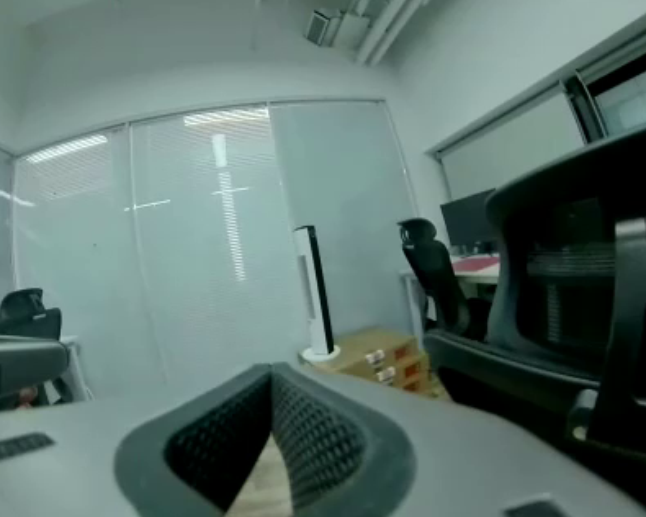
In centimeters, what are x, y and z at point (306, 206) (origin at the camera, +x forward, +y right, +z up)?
(193.8, -12.3, 41.0)

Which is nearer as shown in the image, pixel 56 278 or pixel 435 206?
pixel 56 278

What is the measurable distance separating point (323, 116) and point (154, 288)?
2.02 m

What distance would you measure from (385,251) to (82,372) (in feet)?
8.90

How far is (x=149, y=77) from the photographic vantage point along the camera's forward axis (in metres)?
1.50

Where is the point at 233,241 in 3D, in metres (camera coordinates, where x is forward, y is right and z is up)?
(1.735, -0.661, 0.124)

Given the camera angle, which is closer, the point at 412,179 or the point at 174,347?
the point at 174,347

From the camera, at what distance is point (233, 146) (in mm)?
1757

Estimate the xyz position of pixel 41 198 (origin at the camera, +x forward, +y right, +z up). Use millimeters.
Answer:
(1184, -2287, 471)

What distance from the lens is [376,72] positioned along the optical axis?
89.14 inches

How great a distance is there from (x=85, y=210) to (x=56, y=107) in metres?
1.18

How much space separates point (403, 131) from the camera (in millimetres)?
2312

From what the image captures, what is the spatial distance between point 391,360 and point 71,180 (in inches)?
109.71

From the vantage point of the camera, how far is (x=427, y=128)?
225.1 centimetres

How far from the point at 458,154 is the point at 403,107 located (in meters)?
0.75

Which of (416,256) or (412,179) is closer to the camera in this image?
(416,256)

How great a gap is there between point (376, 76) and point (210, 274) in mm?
2565

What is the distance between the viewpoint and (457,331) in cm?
148.9

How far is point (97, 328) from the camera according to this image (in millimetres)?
1349

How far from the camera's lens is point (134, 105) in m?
1.47

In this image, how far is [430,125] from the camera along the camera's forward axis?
2204mm
